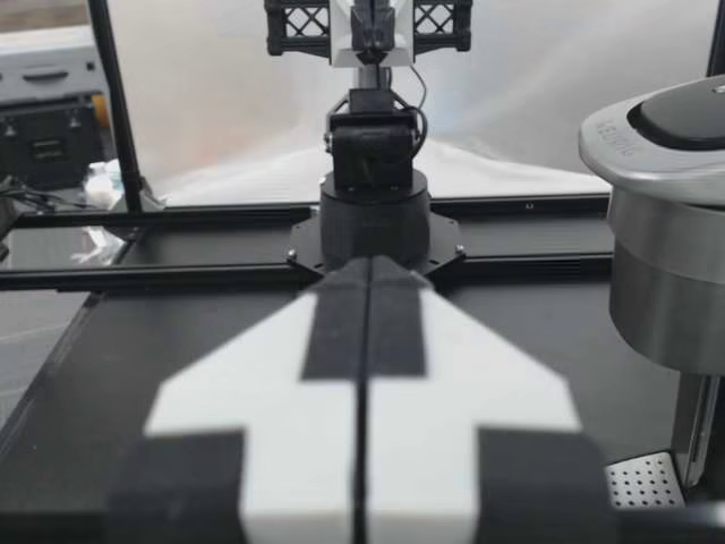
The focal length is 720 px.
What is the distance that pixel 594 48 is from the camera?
0.913 meters

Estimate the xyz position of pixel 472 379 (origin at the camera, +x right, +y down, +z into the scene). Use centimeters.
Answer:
(1.2, 1.0, 7.5)

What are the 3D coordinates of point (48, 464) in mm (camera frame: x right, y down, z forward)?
(-241, 141, 558)

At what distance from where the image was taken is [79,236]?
95.7cm

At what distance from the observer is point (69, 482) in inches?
21.28

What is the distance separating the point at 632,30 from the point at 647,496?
63.3 cm

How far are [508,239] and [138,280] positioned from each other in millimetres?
442

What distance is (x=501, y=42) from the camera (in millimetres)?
953

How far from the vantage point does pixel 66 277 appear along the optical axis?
2.668ft

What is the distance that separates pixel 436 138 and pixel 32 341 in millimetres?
606

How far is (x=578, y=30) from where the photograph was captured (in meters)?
0.909

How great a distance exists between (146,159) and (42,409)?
459 millimetres

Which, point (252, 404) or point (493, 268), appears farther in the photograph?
point (493, 268)

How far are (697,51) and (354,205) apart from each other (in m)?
0.478

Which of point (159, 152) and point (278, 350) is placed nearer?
point (278, 350)

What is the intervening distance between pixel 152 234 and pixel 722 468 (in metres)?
0.740

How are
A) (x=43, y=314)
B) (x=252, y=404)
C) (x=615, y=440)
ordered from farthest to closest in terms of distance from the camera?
(x=43, y=314)
(x=615, y=440)
(x=252, y=404)

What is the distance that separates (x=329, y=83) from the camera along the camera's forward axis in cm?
94.7

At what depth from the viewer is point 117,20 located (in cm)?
89.0

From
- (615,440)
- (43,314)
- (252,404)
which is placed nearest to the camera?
(252,404)

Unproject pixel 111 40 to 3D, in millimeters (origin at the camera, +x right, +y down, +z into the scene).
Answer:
(-307, -300, 893)

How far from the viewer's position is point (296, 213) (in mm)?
976

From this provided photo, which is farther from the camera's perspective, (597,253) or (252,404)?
(597,253)
